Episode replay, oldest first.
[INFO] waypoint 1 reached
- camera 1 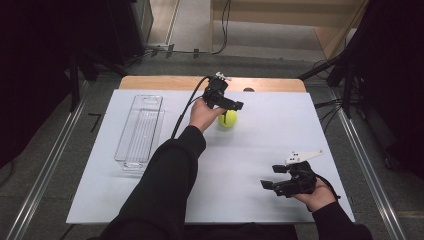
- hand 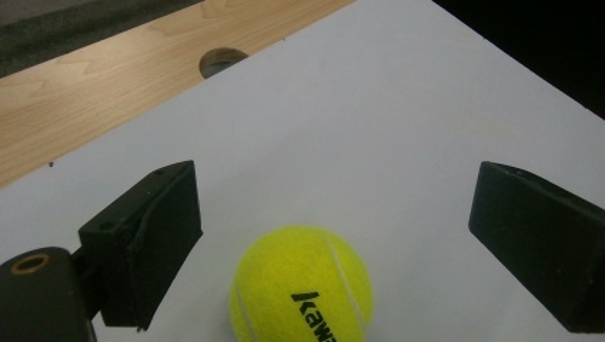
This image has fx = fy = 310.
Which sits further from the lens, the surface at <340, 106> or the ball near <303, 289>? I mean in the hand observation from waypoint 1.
the surface at <340, 106>
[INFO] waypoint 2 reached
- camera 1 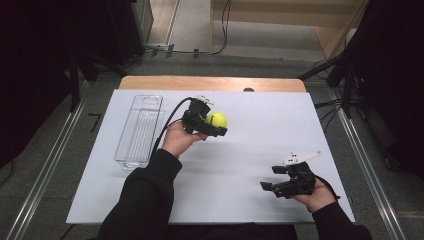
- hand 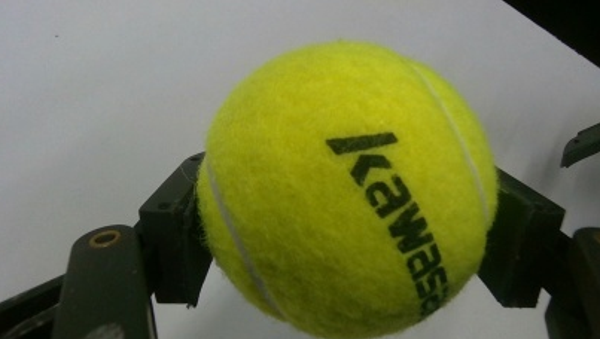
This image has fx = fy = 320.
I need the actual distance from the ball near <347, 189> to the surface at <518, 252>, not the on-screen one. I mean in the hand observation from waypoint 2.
5.8 cm
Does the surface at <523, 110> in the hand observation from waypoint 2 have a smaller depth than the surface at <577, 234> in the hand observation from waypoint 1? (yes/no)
no
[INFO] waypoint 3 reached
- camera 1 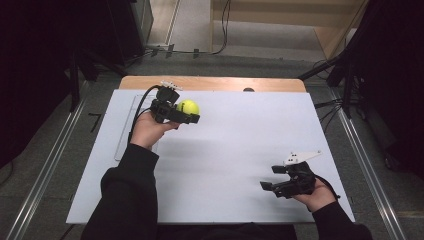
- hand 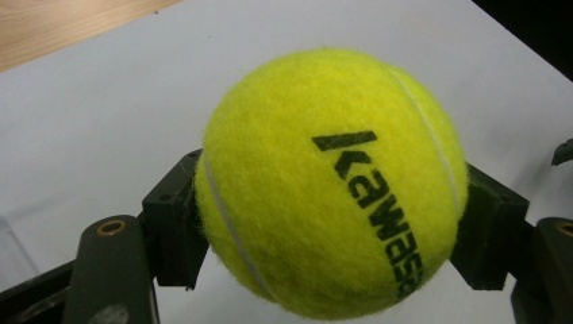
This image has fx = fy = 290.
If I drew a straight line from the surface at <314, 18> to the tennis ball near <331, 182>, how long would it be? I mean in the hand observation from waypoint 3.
33.9 cm
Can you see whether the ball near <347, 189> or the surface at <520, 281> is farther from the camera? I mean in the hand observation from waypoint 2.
the surface at <520, 281>
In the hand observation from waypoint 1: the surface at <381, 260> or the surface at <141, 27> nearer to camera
the surface at <381, 260>
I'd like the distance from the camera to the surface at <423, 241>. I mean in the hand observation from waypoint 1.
21.2 cm
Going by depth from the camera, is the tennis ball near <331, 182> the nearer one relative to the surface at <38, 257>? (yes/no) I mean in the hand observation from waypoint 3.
yes
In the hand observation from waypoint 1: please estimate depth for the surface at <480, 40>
33.8 cm
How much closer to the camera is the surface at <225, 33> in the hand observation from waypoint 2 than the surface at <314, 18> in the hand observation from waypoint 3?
9.1 cm
